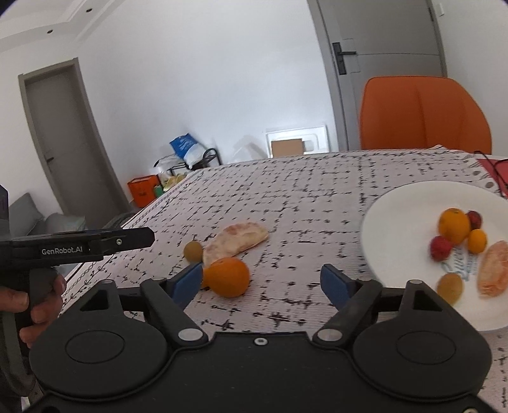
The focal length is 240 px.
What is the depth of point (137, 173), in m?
2.493
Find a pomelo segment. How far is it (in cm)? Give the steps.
Position in the image: (236, 241)
Opposite edges: (203, 253), (264, 227)
Size in the image = sqrt((264 - 203)^2 + (253 - 227)^2) = 66 px
Actual size: about 8.2 cm
Distance = focal length * actual size / size in the image = 240 * 8.2 / 66 = 29.8 cm
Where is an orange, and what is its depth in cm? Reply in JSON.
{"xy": [229, 276], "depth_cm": 20.7}
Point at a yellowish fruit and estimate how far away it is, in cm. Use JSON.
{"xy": [193, 250], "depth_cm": 27.6}
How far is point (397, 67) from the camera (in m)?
1.173
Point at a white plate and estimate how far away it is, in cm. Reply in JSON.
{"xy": [397, 210], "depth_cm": 23.1}
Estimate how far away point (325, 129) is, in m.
1.601
